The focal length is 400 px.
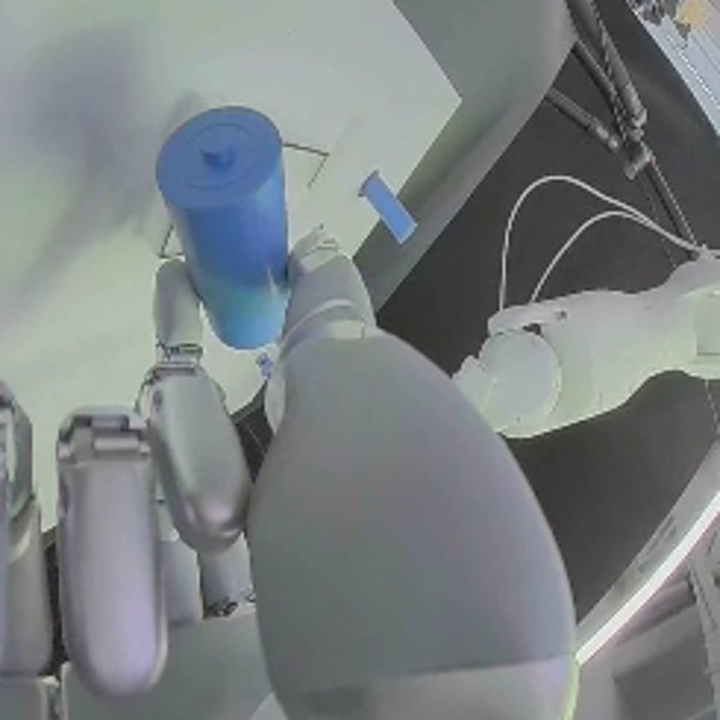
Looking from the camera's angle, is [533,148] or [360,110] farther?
[533,148]

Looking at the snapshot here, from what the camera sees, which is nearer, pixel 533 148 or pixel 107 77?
pixel 107 77

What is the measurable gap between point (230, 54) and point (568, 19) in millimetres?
637

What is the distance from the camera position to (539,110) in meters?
0.669

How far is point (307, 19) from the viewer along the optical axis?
135mm

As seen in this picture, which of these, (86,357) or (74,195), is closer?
(74,195)

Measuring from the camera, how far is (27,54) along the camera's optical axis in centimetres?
6.3

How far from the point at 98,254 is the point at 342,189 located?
6.83 inches

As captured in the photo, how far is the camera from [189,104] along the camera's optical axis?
0.393 ft

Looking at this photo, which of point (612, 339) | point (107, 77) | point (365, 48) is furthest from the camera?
point (612, 339)

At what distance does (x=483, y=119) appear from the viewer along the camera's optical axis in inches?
17.14

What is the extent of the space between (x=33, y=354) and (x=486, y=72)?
392 millimetres

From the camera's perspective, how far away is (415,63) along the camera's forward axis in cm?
22.5

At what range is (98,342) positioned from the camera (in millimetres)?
164

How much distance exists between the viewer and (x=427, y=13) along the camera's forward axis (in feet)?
0.647

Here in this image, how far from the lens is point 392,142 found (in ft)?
0.915

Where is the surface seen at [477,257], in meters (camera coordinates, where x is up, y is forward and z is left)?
(0.159, 0.768, -0.233)

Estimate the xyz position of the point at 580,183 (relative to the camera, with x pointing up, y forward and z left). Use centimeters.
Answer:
(25.5, 67.0, -41.7)

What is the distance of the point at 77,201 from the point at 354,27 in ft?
0.438

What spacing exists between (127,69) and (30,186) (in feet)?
0.135

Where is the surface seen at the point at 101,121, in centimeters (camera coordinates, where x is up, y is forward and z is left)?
(6.0, 9.5, 7.5)

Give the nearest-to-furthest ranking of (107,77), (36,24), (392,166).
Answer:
(36,24)
(107,77)
(392,166)

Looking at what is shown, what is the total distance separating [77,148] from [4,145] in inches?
0.95
